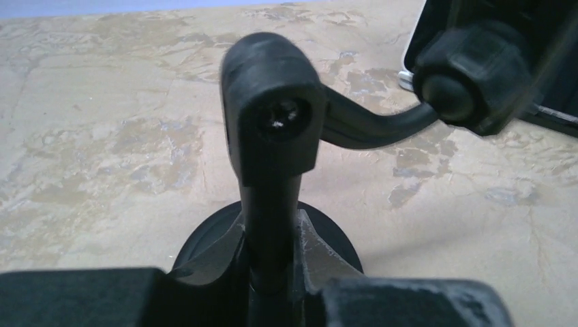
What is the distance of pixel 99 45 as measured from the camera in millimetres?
330

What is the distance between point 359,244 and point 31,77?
35.3 cm

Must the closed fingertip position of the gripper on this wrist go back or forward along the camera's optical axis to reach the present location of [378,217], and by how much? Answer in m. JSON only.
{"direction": "forward", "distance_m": 0.058}

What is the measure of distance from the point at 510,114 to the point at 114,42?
0.39 metres

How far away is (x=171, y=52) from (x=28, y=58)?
0.15 meters

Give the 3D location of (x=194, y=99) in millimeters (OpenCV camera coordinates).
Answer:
(-94, -63, 277)

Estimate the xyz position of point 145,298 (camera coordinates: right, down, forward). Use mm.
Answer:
(-16, 14, 32)

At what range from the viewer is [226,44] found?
13.29 inches

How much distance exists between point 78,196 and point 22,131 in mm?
98

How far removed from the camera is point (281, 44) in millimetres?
61

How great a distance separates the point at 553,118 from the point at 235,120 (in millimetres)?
311

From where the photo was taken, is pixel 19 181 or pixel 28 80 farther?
pixel 28 80

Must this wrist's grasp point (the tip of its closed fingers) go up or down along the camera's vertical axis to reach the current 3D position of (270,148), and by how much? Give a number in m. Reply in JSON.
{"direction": "up", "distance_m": 0.029}

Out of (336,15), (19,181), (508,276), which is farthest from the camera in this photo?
(336,15)

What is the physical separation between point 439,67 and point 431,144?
0.18 m

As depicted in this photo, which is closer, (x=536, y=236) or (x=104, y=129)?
(x=536, y=236)

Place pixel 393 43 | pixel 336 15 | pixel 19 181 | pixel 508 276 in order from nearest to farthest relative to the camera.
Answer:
pixel 508 276
pixel 19 181
pixel 393 43
pixel 336 15

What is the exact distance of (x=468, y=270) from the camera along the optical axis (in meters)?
0.18

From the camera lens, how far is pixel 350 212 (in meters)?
0.21

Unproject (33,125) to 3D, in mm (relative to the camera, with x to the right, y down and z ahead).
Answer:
(-225, -36, 251)

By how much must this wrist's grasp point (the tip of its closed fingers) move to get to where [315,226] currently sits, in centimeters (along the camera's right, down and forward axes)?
(2.2, 1.4, 4.1)

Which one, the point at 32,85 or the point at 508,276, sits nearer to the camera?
the point at 508,276

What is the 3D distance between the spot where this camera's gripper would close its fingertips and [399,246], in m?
0.09

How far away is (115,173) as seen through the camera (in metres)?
0.22

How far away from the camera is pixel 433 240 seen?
196 mm

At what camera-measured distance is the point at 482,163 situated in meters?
0.24

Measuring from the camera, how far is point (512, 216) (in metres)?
0.21
